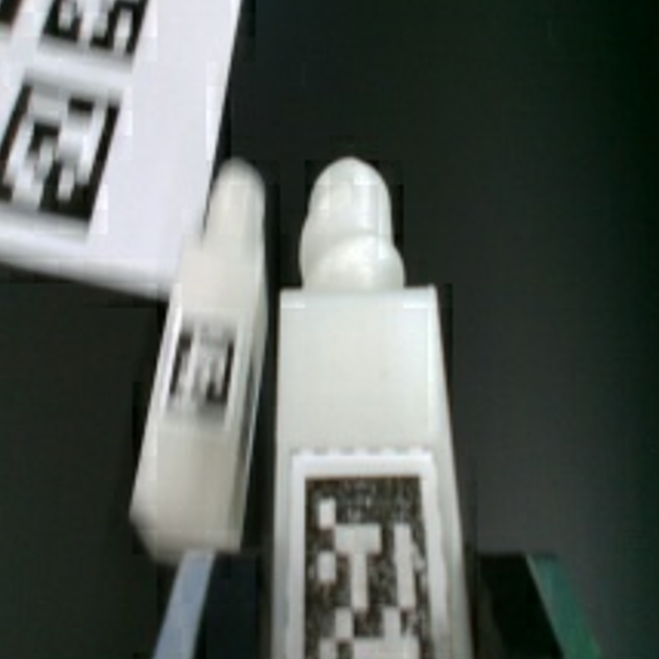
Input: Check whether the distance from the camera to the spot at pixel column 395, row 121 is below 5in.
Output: No.
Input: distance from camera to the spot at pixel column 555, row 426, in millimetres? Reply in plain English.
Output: The spot at pixel column 555, row 426 sits 201mm from the camera.
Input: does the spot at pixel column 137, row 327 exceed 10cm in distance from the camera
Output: Yes.
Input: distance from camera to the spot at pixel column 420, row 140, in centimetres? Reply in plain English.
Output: Seen from the camera, the spot at pixel column 420, row 140 lies at a depth of 23.9cm.
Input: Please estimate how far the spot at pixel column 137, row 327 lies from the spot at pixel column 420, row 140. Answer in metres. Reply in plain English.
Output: From the spot at pixel column 137, row 327 to the spot at pixel column 420, row 140 it is 0.139m.
